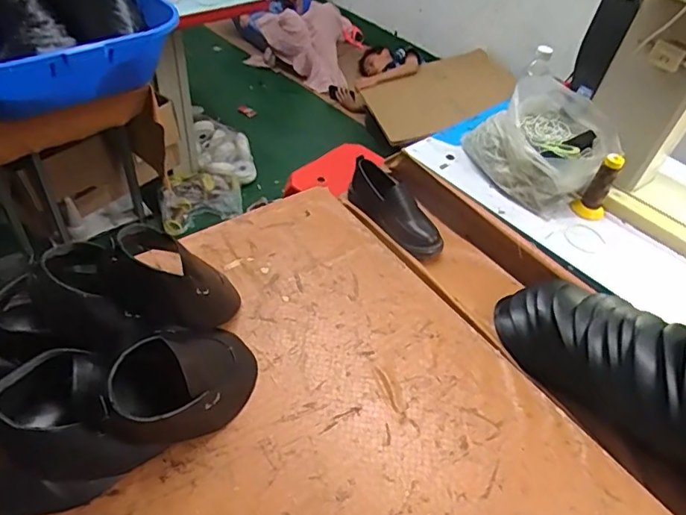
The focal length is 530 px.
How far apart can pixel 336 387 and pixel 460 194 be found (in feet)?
1.594

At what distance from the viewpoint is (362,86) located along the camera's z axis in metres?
2.469

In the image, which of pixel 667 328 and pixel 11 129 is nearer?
pixel 667 328

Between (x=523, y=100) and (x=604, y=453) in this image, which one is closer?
(x=604, y=453)

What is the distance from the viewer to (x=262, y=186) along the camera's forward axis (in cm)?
212.1

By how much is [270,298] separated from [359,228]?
0.241 m

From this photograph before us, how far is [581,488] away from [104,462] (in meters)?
0.604

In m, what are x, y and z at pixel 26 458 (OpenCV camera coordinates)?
(-0.348, 0.221, 0.580)

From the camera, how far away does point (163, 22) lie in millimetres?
1186

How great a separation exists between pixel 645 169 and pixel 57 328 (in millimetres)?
1015

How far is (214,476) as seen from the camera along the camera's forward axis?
2.184 feet

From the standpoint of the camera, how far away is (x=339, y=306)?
870 millimetres

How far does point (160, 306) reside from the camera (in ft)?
2.306

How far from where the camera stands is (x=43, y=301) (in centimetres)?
65.3

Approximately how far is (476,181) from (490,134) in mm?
93

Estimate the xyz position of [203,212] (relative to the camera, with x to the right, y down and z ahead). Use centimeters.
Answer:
(-51.9, -16.9, 197.3)

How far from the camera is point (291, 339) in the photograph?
2.693ft

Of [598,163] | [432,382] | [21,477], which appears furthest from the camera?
[598,163]

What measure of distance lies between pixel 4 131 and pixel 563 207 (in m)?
1.134

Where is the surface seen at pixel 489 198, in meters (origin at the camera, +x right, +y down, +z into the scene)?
(0.284, -0.115, 1.024)

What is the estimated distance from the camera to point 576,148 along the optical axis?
0.963 m

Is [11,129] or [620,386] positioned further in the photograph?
[11,129]

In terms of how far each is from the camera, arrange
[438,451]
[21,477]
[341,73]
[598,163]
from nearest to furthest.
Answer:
[21,477], [438,451], [598,163], [341,73]
